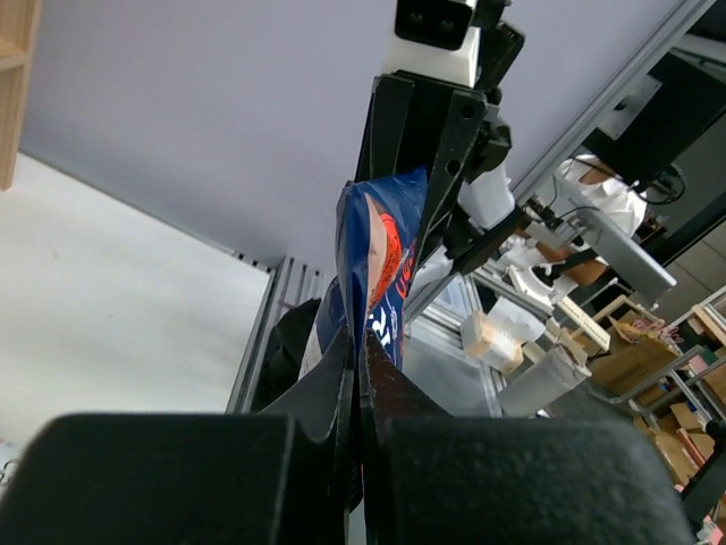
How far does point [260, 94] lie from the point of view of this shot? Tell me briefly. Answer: Approximately 72.7cm.
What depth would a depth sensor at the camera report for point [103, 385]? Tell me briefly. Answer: 52.1cm.
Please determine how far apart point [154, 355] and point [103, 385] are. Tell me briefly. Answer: Close to 7.7cm.
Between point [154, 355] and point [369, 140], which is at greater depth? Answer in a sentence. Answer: Point [154, 355] lies farther out.
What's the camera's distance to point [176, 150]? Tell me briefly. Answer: Roughly 77.8cm.
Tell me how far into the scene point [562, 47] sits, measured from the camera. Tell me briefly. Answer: Roughly 68.5cm.
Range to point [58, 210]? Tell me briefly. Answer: 66.9cm from the camera.
